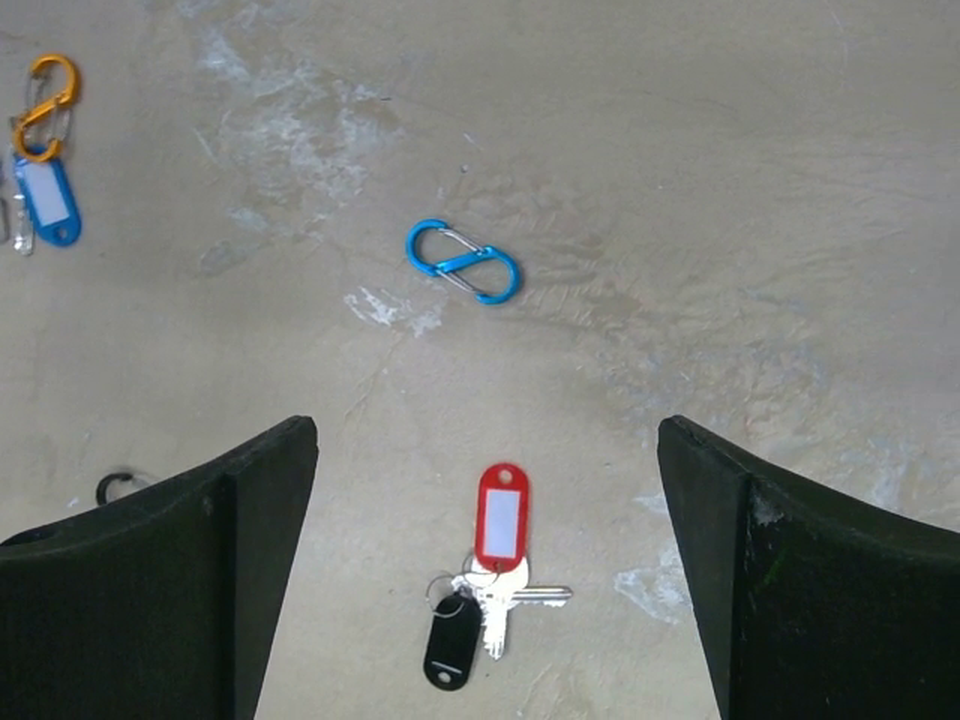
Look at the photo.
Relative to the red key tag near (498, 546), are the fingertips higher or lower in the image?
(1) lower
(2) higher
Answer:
2
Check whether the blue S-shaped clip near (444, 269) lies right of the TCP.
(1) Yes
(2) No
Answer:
2
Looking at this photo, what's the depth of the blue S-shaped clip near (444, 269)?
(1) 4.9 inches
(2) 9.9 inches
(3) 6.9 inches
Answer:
2
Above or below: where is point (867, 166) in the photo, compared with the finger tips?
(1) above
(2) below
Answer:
1
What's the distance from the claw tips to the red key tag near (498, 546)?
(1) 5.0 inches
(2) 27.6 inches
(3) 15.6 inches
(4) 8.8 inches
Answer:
1
